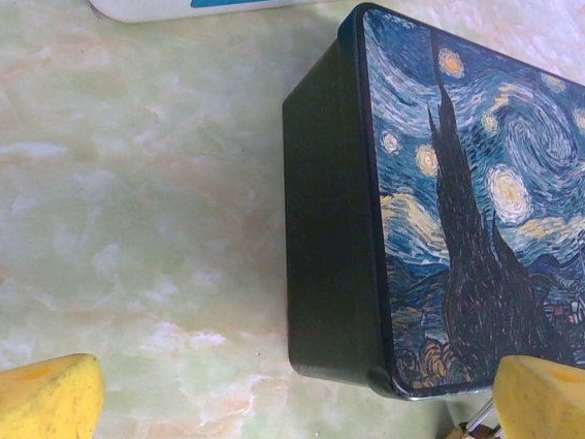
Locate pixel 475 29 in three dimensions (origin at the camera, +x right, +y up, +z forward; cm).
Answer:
(17.2, 17.9, 38.1)

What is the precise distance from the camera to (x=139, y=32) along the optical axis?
230 millimetres

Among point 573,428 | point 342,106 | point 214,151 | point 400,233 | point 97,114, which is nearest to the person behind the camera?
point 573,428

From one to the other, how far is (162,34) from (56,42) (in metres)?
0.056

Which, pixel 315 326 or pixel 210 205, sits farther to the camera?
pixel 210 205

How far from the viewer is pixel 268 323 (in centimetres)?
22.1

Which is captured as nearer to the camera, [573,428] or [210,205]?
[573,428]

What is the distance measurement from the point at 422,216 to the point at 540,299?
0.079 metres

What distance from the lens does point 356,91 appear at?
17.9 cm

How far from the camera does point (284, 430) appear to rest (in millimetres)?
210

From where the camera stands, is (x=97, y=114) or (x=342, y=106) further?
(x=97, y=114)

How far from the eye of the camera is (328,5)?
30.1 cm

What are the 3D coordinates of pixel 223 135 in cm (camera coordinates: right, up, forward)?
(-4.0, 4.9, 23.7)

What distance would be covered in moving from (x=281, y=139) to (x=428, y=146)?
9.8cm

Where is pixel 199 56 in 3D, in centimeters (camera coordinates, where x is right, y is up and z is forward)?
(-5.6, 9.8, 24.4)

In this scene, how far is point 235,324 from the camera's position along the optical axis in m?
0.213

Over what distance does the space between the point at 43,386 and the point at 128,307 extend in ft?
0.409

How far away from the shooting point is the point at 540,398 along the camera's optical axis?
77mm

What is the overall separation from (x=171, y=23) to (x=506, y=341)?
24.6 cm

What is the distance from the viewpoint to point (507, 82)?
22.8 centimetres

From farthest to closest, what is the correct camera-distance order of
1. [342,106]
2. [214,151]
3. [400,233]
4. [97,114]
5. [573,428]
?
1. [214,151]
2. [97,114]
3. [342,106]
4. [400,233]
5. [573,428]

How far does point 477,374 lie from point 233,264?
0.128 meters

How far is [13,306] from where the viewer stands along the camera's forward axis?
0.567 feet
